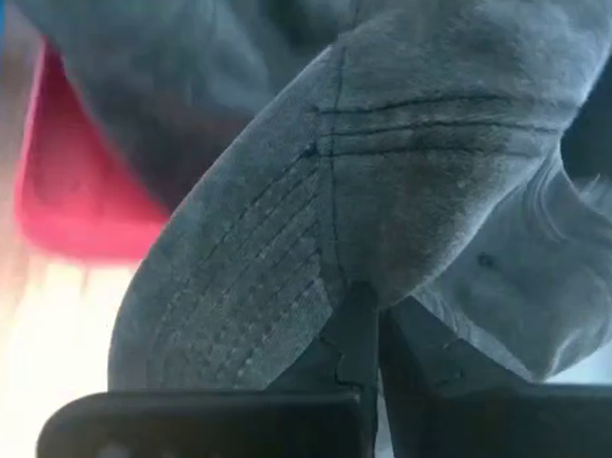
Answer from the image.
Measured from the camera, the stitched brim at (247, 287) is 11 cm away.
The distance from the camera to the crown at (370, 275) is 10 cm.
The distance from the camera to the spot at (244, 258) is 11 cm.
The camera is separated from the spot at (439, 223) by 10 cm.
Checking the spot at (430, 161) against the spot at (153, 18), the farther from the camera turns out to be the spot at (153, 18).
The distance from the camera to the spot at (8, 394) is 19 cm.
